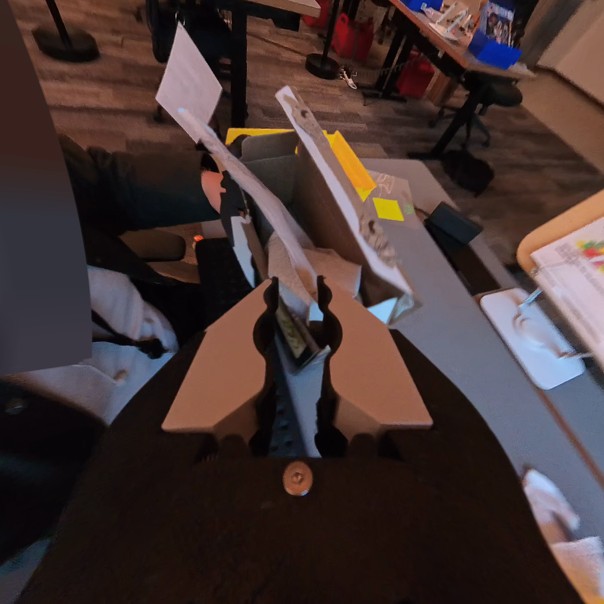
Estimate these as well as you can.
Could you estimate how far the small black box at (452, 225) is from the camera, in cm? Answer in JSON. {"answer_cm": 69.4}
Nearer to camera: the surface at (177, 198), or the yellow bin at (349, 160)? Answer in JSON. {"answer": "surface at (177, 198)"}
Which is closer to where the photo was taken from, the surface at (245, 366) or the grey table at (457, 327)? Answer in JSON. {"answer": "surface at (245, 366)"}
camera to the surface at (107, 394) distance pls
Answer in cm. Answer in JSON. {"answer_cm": 30.8}
